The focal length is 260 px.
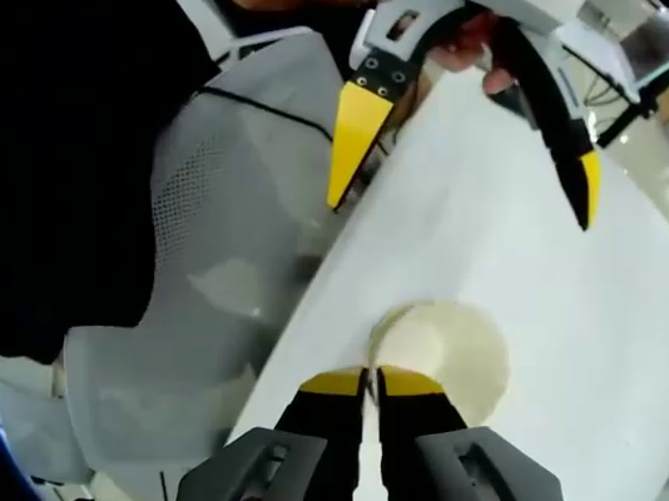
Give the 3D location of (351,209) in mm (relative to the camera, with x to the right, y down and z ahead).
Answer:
(18, -45, 292)

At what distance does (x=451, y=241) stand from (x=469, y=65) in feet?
0.58

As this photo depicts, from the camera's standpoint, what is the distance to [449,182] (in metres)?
0.28

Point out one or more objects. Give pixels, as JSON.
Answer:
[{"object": "white mesh chair", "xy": [217, 233]}]

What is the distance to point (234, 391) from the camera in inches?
9.36

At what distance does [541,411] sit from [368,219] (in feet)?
0.99

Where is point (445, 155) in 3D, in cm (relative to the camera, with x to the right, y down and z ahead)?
(13.3, -11.7, 29.0)

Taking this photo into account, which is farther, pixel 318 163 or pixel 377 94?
pixel 318 163

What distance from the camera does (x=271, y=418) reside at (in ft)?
0.71

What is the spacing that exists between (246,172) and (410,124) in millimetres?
222

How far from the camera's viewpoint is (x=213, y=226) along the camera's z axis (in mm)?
203

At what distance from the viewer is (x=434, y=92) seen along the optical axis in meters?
0.33

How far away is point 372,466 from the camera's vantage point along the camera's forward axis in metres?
0.20

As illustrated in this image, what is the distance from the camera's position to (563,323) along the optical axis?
21.7cm

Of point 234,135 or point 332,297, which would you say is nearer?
point 234,135

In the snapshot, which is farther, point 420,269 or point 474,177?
point 474,177

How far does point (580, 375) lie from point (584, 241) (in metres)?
0.18

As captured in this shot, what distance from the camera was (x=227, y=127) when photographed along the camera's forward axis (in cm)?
17.9
